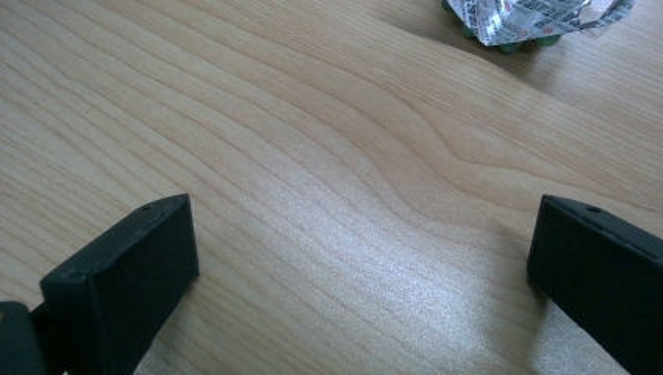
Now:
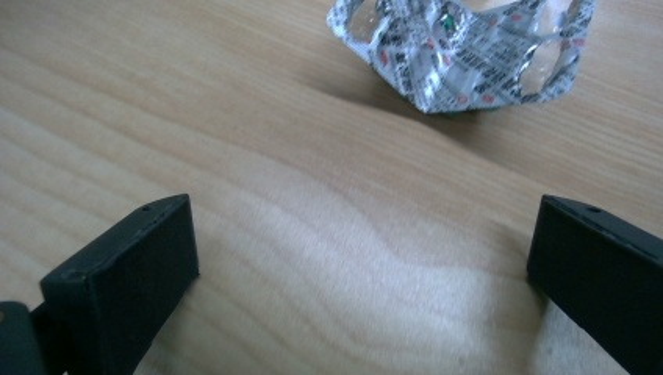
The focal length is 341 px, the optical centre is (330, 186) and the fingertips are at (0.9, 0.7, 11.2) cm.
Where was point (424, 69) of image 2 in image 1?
[488, 11]
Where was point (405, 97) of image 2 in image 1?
[470, 30]
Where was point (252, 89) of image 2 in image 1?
[332, 19]
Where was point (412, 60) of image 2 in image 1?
[478, 1]
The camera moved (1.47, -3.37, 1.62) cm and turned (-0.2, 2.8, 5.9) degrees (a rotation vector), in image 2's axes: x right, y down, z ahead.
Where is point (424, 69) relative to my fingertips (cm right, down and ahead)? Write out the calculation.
Match in image 1: (488, 11)
Lens distortion: small
Without the rotation = (488, 11) rotated by (0.2, -2.8, -5.9) degrees = (450, -1)
Shift in y = -1 - 69 = -70 px
Pixels from centre = -1 - 186 = -187 px
Depth = (focal length × move down - pixels from centre × move ahead) / shift = (341 × (-3.37) - (-187) × 1.62) / (-70) = (-1149.17 - (-302.94)) / (-70) = -846.23 / (-70) = 12.1 cm
Right of the camera = (x - centre x) × depth / focal length = (424 - 330) × 12.1 / 341 = 3.3 cm
Down from the camera = (y - centre y) × depth / focal length = (69 - 186) × 12.1 / 341 = -4.2 cm
Offset = (right, down, depth) - fingertips = (3.3, -4.2, 12.1) - (0.9, 0.7, 11.2) = (2.4, -4.9, 0.9) cm
Would closing now pinch that exact spot? no
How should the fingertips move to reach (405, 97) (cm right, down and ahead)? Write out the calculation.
Match in image 1: (470, 30)
Lens distortion: small
Without the rotation = (470, 30) rotated by (0.2, -2.8, -5.9) degrees = (435, 19)
Shift in y = 19 - 97 = -78 px
Pixels from centre = 19 - 186 = -167 px
Depth = (focal length × move down - pixels from centre × move ahead) / shift = (341 × (-3.37) - (-167) × 1.62) / (-78) = (-1149.17 - (-270.54)) / (-78) = -878.63 / (-78) = 11.3 cm
Right of the camera = (x - centre x) × depth / focal length = (405 - 330) × 11.3 / 341 = 2.5 cm
Down from the camera = (y - centre y) × depth / focal length = (97 - 186) × 11.3 / 341 = -2.9 cm
Offset = (right, down, depth) - fingertips = (2.5, -2.9, 11.3) - (0.9, 0.7, 11.2) = (1.6, -3.6, 0.1) cm
Would closing now pinch that exact spot? no
